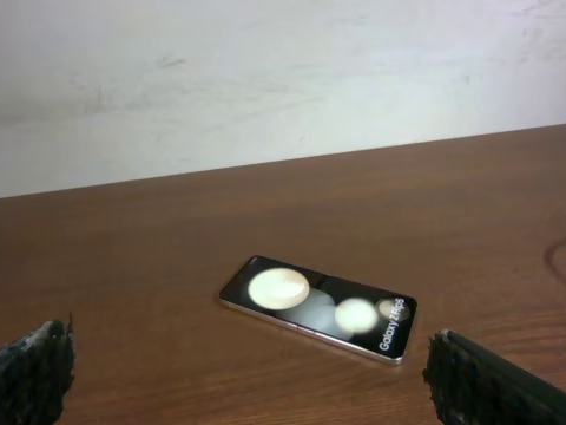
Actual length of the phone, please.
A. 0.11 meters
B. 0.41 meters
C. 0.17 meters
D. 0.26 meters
C
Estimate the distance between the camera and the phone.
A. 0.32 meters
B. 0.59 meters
A
